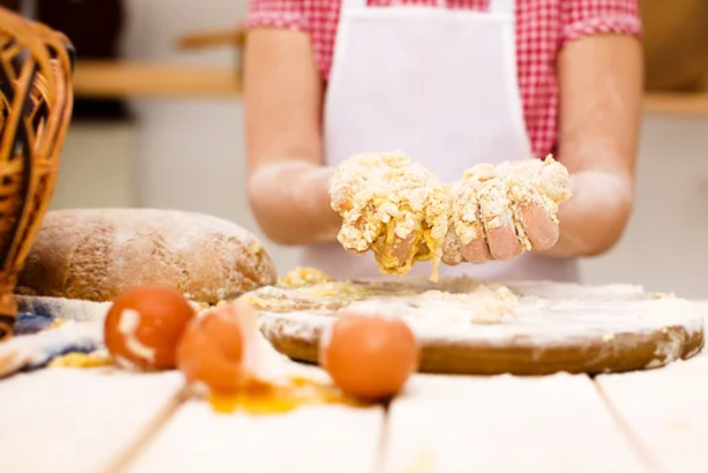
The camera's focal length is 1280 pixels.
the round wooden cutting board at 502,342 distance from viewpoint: 727 millimetres.
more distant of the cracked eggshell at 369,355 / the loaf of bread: The loaf of bread.
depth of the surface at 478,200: 809 millimetres.
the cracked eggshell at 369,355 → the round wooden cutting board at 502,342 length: 99 millimetres.
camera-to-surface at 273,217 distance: 1127 millimetres.
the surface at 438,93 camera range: 1212 millimetres.
